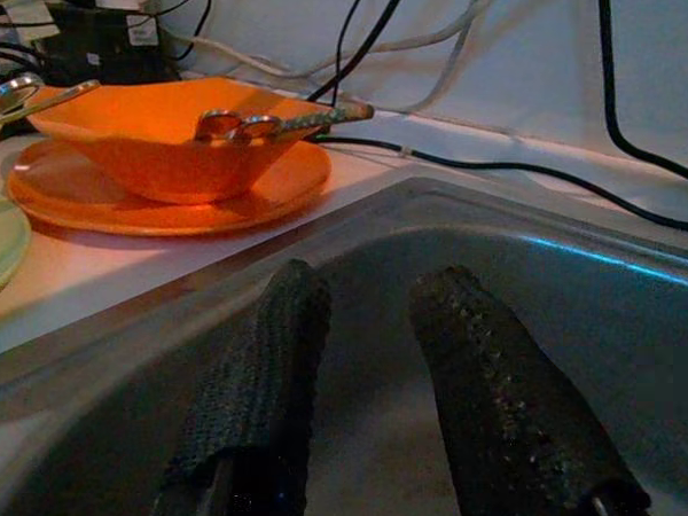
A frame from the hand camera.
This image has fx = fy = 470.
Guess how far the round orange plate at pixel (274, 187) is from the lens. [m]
Roughly 0.329 metres.
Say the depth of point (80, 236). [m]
Close to 0.265 metres.
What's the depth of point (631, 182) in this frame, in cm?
The camera is 33.9 centimetres from point (631, 182).
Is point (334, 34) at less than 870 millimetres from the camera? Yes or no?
yes
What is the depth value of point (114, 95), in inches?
I'd say 13.8 inches.
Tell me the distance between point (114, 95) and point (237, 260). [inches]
Looks like 7.9 inches.
